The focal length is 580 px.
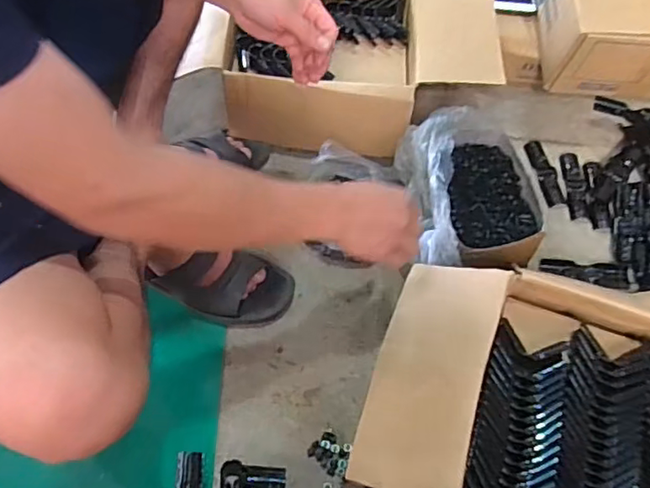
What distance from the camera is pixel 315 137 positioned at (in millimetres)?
981

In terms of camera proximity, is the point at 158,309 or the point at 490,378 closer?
the point at 490,378

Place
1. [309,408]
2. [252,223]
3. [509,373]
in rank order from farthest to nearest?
1. [309,408]
2. [509,373]
3. [252,223]

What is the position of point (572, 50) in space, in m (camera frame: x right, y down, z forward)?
(0.367, -0.290, 0.892)

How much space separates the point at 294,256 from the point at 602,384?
1.440 ft

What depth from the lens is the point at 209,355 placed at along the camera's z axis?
825 millimetres

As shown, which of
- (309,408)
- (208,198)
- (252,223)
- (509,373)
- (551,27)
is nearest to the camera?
(208,198)

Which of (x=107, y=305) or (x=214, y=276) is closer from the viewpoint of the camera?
(x=107, y=305)

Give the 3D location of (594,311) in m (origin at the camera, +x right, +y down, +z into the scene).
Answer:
(0.345, 0.086, 0.786)

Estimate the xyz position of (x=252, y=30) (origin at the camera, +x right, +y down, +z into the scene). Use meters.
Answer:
(-0.093, -0.274, 0.732)

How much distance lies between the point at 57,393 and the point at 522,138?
868 mm

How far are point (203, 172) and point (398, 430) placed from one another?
39.5 cm

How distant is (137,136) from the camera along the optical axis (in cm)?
82.7

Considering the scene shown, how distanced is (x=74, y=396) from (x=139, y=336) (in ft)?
0.383

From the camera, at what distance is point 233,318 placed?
0.843m

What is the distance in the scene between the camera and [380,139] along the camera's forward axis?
3.156ft

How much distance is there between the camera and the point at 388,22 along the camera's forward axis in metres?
1.030

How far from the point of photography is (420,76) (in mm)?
918

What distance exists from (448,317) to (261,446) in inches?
11.56

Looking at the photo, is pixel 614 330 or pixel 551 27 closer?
pixel 614 330

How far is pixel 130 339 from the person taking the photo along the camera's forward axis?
0.510 metres

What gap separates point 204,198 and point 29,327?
170 mm

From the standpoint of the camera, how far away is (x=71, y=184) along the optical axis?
0.426 metres
